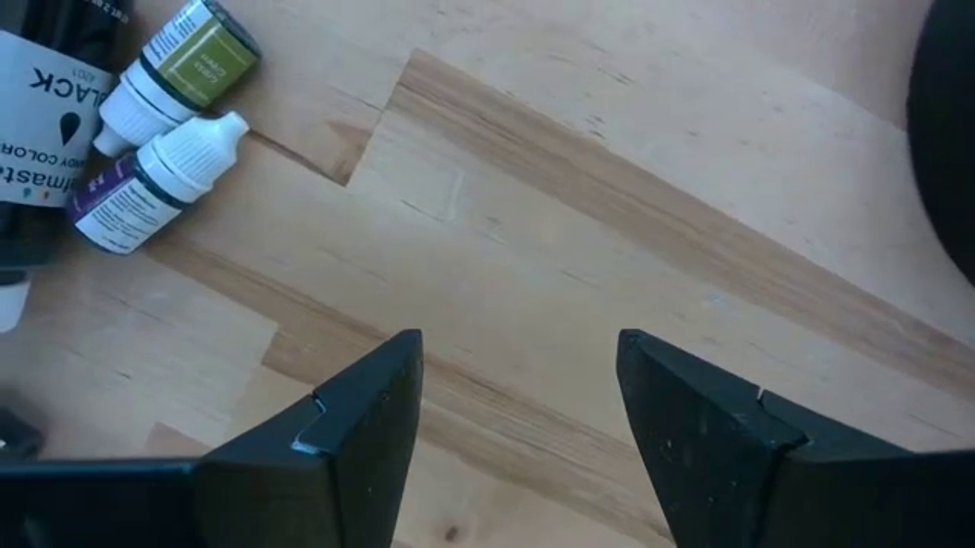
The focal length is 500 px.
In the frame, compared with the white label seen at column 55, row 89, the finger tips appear lower.
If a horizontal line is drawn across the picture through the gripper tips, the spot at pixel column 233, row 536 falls below it.
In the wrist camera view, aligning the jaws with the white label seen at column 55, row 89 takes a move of 4.3 in to the left and 2.2 in up.
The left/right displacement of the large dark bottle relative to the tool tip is 4.2 in to the left.
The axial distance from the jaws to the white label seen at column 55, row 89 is 1.0 in.
